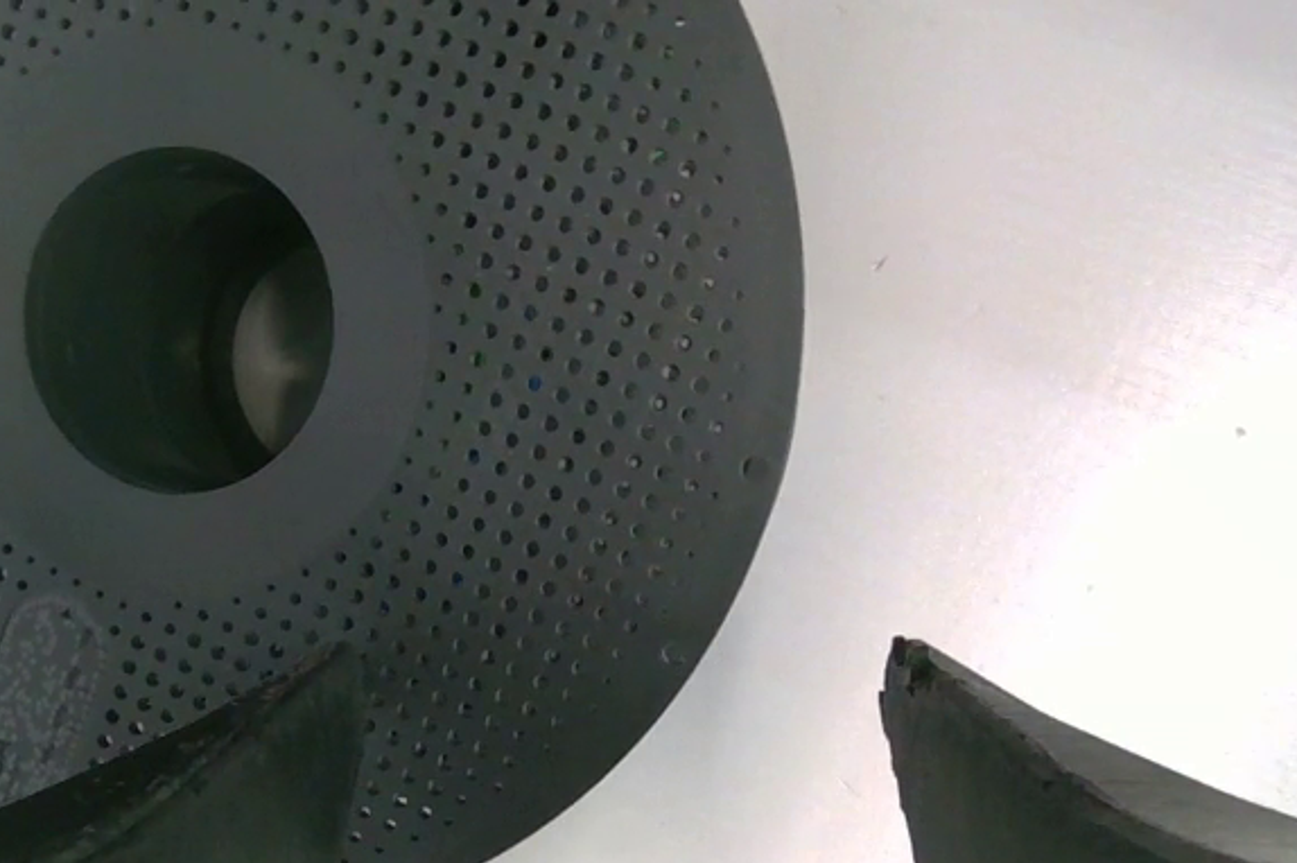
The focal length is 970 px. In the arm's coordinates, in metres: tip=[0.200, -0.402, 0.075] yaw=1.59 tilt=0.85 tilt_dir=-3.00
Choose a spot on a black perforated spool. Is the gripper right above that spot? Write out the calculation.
Black perforated spool: pixel (12, 604)
Where the gripper would land: (623, 660)
Error right in the image: about -0.103 m
Error up in the image: about 0.008 m
Image right, in the arm's axes = (cos(yaw), sin(yaw)) = (cos(1.59), sin(1.59)) = (-0.019, 1.000)
Image up, in the arm's axes = (-sin(yaw), cos(yaw)) = (-1.000, -0.019)
Move = error right * image right + error up * image up = -0.103 * (-0.019, 1.000) + 0.008 * (-1.000, -0.019) = (-0.006, -0.103) m
Target = tip + move = (0.200, -0.402) + (-0.006, -0.103) = (0.194, -0.505) m
Distance to move = sqrt((-0.006)^2 + (-0.103)^2) = 0.103 m
Lined up (within 0.02 m)? 0.103 >= 0.02, so no
